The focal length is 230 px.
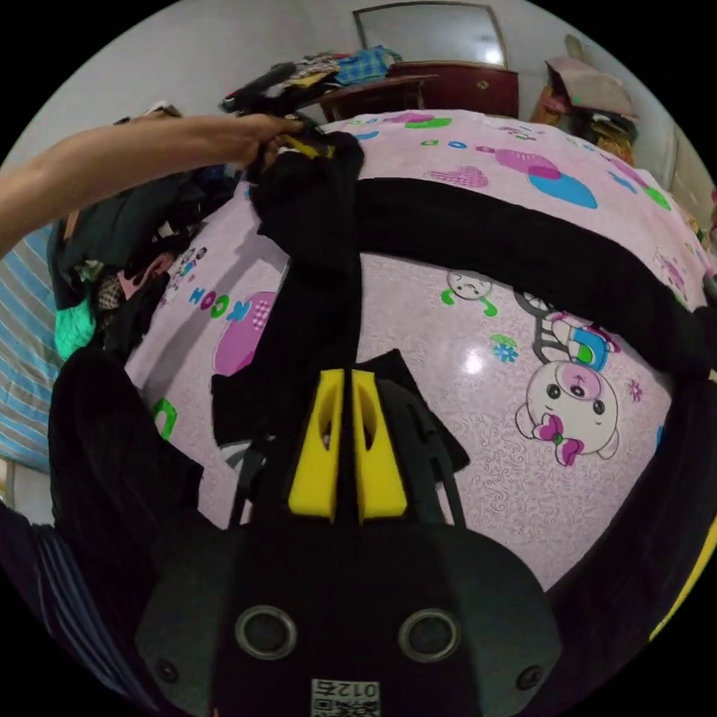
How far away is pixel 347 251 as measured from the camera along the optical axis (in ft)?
0.76

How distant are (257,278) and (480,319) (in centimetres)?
27.3

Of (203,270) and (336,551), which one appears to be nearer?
(336,551)

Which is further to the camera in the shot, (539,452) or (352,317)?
(352,317)

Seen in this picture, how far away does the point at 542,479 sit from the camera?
0.395 feet

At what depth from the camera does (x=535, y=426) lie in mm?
137

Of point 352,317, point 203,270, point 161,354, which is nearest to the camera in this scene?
point 352,317

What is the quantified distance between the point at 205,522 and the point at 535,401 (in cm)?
33.9

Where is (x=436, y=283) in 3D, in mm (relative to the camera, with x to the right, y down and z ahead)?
(73, -71, 205)

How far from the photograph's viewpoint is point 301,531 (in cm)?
4.5

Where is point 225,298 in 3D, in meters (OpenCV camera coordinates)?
(-0.191, -0.087, 0.293)

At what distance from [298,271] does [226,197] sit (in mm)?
522

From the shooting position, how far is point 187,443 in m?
0.22

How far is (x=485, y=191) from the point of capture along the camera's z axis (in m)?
0.24

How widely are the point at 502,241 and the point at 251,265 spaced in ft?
1.06

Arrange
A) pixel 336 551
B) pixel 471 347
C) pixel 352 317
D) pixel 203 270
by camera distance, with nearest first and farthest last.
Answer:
pixel 336 551, pixel 471 347, pixel 352 317, pixel 203 270

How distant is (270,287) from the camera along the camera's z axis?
0.27 meters

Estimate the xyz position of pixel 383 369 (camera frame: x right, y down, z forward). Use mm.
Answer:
(20, 8, 186)

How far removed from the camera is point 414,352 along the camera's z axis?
0.18 m

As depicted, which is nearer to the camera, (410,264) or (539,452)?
(539,452)

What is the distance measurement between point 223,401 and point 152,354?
0.26 metres

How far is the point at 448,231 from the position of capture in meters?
0.21

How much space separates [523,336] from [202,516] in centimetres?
36.5
